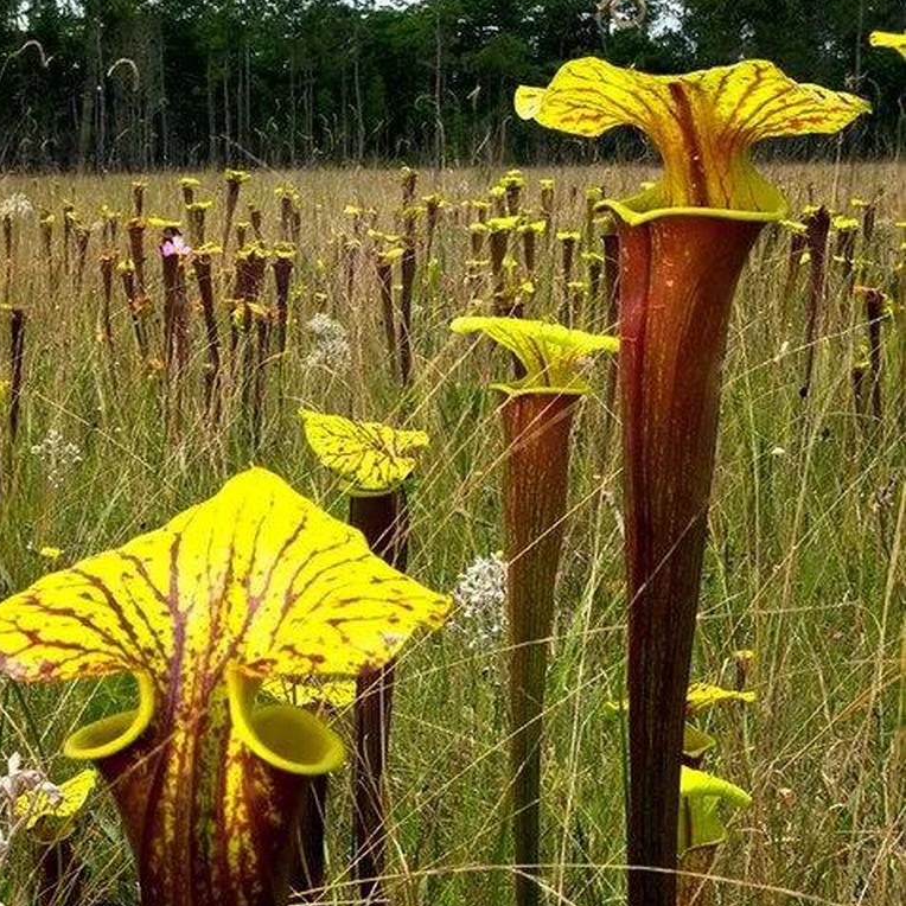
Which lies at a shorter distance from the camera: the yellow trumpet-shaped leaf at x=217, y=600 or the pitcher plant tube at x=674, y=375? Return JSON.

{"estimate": "yellow trumpet-shaped leaf"}

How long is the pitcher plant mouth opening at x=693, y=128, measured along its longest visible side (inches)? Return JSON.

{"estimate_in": 5.1}

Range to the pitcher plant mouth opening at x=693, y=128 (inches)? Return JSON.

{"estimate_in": 29.3}

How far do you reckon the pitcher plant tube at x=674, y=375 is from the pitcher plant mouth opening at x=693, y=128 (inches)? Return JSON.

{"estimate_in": 3.8}

